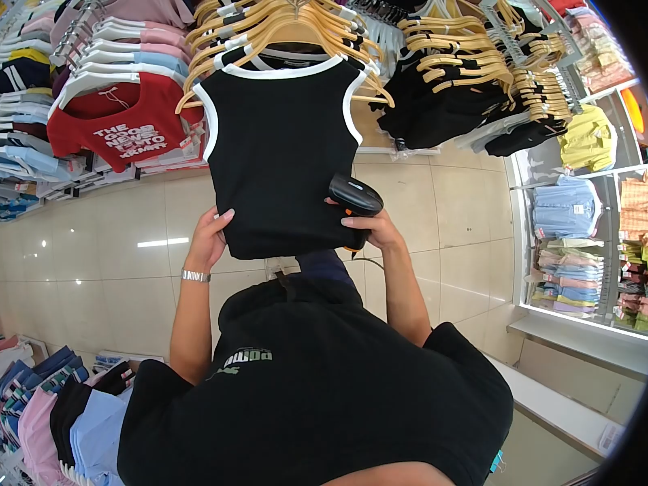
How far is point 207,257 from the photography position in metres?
0.425

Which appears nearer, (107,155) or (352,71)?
(352,71)

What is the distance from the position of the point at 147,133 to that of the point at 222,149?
383 mm

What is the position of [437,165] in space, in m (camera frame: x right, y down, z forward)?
(0.785, -0.517, 1.516)

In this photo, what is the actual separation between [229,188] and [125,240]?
1221 mm

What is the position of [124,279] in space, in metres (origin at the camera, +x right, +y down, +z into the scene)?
(-1.164, 0.223, 1.107)

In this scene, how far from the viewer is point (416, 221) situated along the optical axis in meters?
1.536

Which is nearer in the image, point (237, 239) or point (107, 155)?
point (237, 239)

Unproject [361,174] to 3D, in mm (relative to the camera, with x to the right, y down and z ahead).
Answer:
(225, -397, 1404)

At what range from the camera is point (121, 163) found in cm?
60.5

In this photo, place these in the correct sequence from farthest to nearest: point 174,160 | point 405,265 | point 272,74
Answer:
point 174,160, point 405,265, point 272,74

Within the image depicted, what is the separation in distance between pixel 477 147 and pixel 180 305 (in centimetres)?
127.5

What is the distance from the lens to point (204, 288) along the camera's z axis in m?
0.426

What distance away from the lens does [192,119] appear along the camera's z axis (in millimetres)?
551

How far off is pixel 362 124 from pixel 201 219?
1.127 m

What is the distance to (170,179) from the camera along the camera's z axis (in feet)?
3.948

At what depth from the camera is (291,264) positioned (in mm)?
1310

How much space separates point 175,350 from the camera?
1.178 ft

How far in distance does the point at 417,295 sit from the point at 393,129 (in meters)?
0.586

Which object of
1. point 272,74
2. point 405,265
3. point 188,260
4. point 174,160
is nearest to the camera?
point 272,74

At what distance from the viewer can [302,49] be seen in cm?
42.5

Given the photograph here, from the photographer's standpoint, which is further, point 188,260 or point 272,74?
point 188,260

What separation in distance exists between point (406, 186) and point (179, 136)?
1.304 metres
